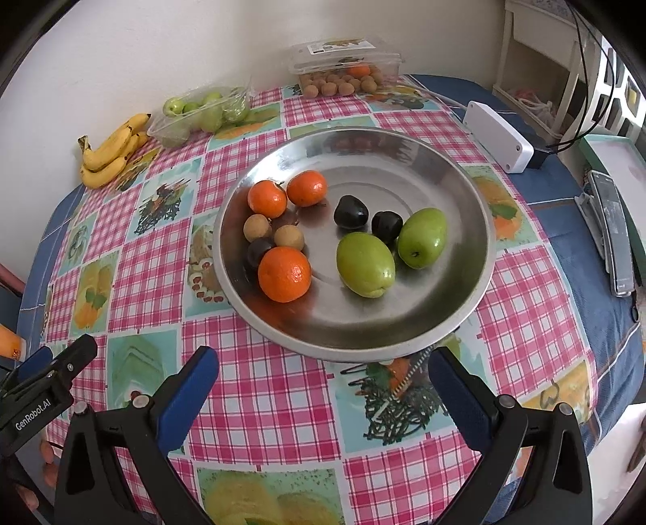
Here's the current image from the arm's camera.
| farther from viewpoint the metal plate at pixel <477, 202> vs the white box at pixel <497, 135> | white box |
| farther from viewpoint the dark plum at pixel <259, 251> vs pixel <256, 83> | pixel <256, 83> |
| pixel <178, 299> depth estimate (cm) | 21 |
